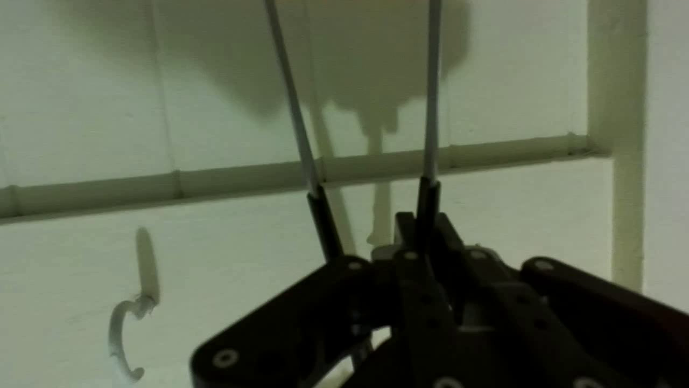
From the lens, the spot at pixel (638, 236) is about 24.4 cm away.
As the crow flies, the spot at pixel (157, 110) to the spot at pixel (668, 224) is 30.8 cm.
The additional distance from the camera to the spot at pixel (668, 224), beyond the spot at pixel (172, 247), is 3.2 cm.
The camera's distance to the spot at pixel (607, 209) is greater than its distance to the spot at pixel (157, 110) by 3.9 cm.
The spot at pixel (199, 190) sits 22.7 cm from the camera.
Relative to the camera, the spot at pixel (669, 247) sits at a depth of 24.5 cm.
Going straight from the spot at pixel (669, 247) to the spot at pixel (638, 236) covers 2.2 cm.
